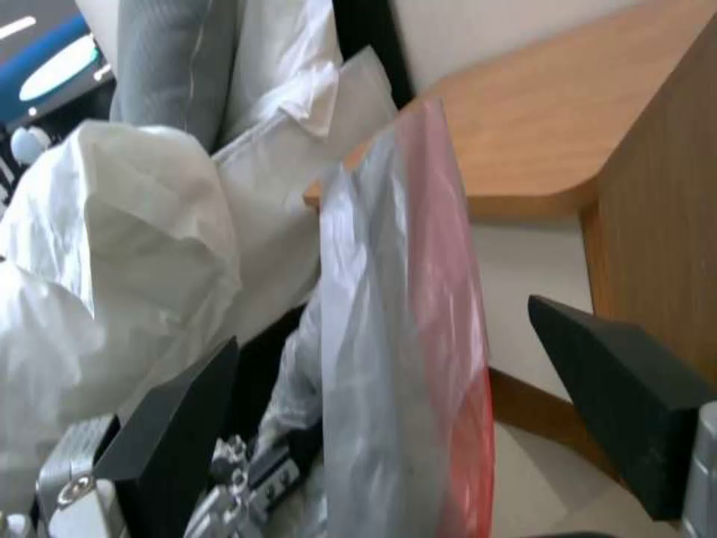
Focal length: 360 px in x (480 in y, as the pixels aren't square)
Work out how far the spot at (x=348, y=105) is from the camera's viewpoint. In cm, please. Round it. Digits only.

63

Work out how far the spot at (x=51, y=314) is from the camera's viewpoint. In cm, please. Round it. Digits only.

41

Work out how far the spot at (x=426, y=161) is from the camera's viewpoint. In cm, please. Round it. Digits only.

13

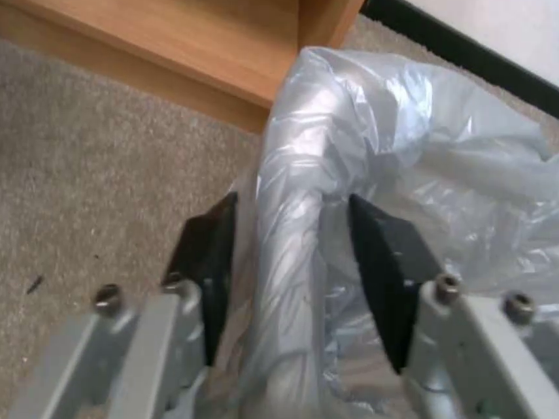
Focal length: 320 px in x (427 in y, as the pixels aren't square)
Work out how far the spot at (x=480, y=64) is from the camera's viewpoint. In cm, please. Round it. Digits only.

69

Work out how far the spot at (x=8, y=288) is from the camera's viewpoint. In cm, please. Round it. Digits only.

28

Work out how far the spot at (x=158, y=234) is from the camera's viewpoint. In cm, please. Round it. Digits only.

35

